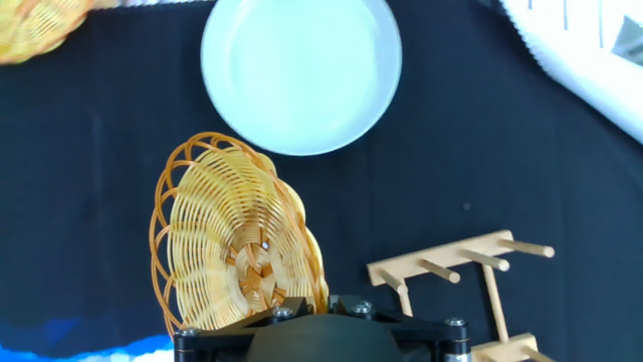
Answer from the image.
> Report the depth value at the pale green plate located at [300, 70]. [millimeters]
Estimated at 477 millimeters.
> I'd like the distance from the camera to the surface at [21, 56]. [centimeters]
About 44.0 centimeters from the camera.
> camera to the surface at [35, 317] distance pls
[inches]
18.1 inches, roughly.
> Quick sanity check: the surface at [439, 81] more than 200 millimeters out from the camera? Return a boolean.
True
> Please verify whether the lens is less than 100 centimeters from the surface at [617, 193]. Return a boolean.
True
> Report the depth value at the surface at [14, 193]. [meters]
Maybe 0.463 meters.
